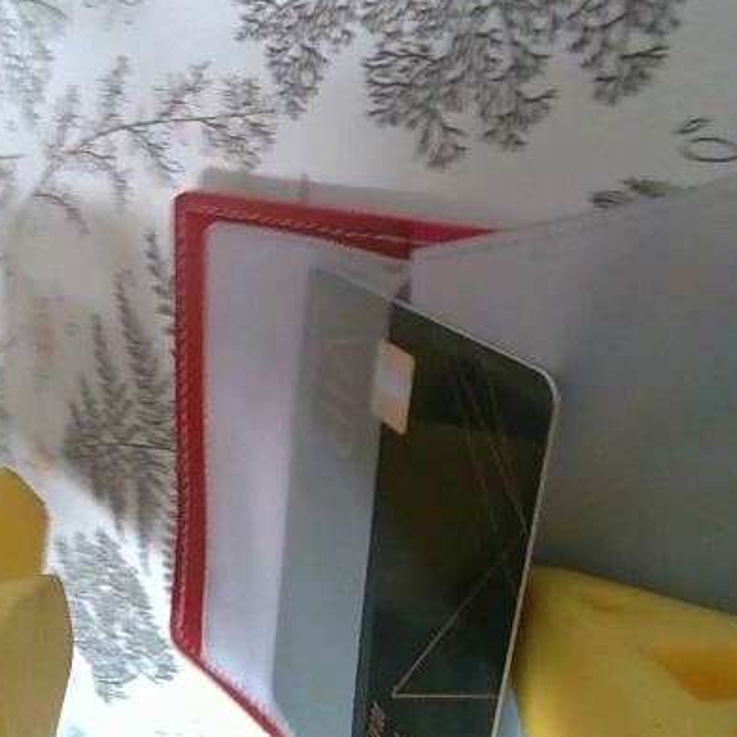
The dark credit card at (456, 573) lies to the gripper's right.
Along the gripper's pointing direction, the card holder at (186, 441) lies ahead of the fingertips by 6.8 cm.
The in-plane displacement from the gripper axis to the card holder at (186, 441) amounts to 2.2 cm left and 2.1 cm down.
